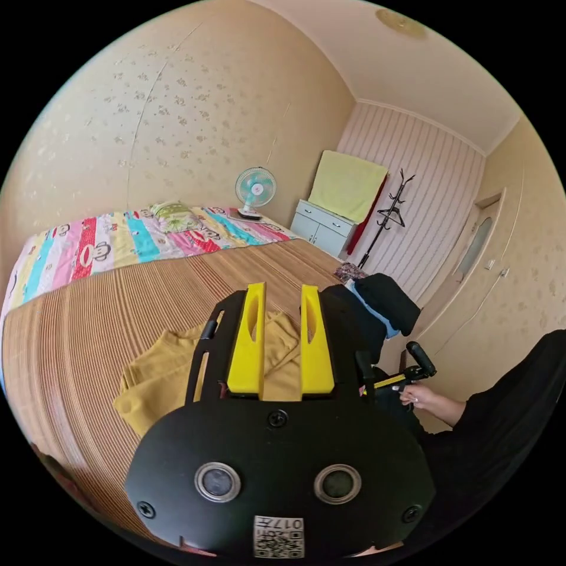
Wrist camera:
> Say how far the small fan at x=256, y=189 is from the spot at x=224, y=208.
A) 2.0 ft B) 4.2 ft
A
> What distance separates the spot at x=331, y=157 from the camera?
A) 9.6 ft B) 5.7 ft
A
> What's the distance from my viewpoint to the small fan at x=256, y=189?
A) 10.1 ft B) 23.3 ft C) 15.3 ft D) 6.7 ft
D
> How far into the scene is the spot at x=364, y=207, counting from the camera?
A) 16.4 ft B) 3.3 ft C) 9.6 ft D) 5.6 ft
C
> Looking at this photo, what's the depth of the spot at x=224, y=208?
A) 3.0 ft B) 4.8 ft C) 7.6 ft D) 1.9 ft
C
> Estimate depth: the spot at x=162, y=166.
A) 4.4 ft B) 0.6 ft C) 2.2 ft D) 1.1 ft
A
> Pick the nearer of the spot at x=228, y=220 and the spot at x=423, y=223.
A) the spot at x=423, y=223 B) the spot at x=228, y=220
B
